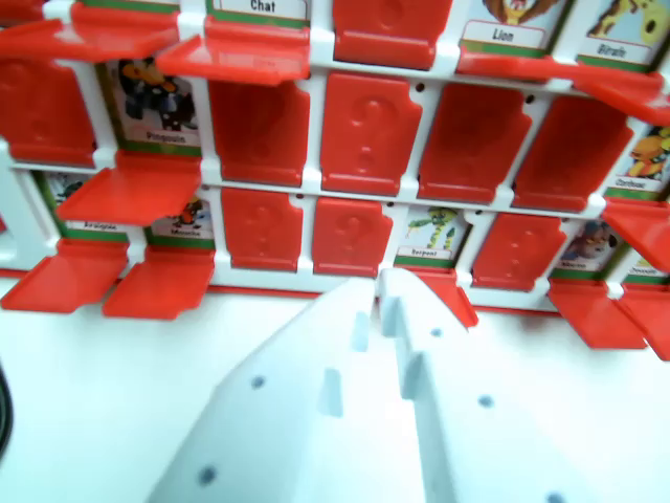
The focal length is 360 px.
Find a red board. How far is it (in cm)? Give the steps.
Location: (371, 123)
Opposite edges: (364, 192), (376, 76)
Size in pixels = √((376 − 364)² + (192 − 76)²) = 117 px
Real size ≈ 3.4 cm
Distance from the camera = focal length × real size / size in pixels = 360 × 3.4 / 117 = 10.5 cm
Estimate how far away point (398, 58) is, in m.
0.090
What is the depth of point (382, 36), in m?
0.087
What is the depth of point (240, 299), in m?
0.156
